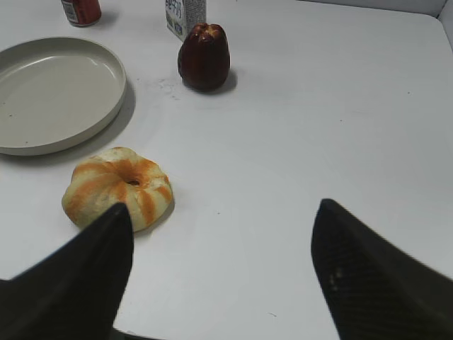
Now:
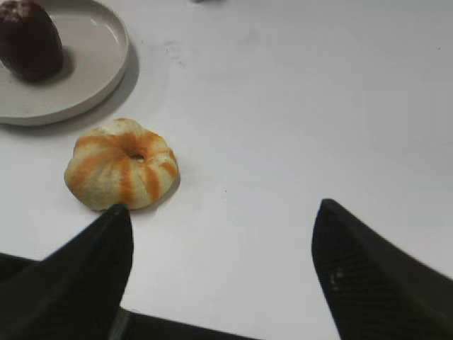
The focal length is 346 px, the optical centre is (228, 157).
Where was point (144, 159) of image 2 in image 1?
[140, 184]
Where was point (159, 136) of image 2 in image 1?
[154, 163]
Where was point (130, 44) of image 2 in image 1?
[127, 80]
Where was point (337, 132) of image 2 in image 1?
[322, 157]
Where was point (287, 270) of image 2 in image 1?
[280, 289]
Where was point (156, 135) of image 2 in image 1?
[151, 162]
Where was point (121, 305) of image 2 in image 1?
[115, 326]
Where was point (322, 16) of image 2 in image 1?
[304, 54]
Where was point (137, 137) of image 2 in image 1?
[133, 163]
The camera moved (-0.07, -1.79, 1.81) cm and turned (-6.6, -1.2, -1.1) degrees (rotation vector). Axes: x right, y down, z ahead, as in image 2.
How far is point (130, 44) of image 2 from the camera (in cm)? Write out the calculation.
Match in image 1: (127, 80)
Lens distortion: small
Corrected for the turn = (127, 80) rotated by (6.6, 1.2, 1.1) degrees = (134, 36)
Parallax in y = 36 - 44 = -8 px, too small to triangulate
Depth: about 48.3 cm
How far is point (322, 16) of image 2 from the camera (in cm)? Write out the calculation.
Match in image 1: (304, 54)
Lens distortion: small
Corrected for the turn = (304, 54) rotated by (6.6, 1.2, 1.1) degrees = (317, 10)
Parallax in y = 10 - 16 = -6 px, too small to triangulate
Depth: about 51.0 cm
